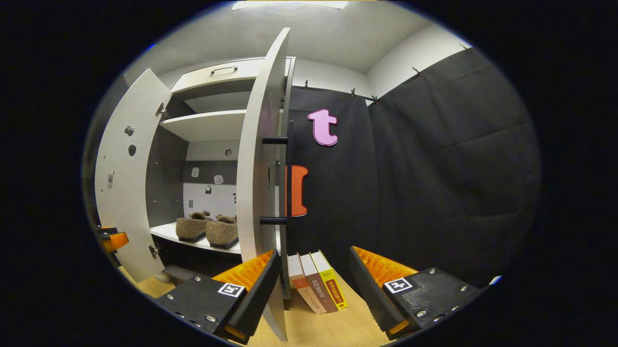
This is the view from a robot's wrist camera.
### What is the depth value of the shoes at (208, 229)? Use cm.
It's 32.2 centimeters away.

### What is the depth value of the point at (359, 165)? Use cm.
It's 89.2 centimeters away.

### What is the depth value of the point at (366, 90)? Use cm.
It's 149.6 centimeters away.

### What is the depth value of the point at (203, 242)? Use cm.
It's 35.4 centimeters away.

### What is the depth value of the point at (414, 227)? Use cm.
It's 60.6 centimeters away.

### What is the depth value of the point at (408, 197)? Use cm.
It's 68.7 centimeters away.

